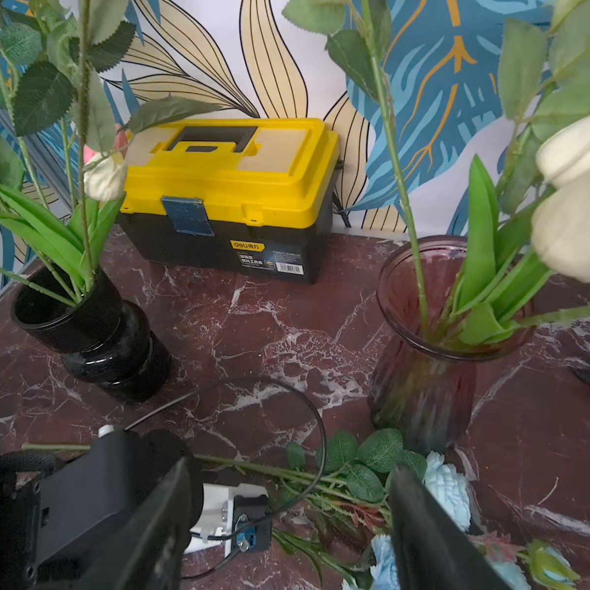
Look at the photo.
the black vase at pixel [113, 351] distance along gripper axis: 0.249m
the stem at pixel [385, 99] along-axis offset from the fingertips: 0.186m
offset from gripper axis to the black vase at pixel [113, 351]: 0.203m to the left; 0.142m down
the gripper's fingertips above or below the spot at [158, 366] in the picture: below
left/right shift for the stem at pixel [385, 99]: 0.063m to the right
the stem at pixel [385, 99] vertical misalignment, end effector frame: 0.095m up
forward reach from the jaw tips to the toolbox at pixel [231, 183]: 0.368m
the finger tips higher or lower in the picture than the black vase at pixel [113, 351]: lower
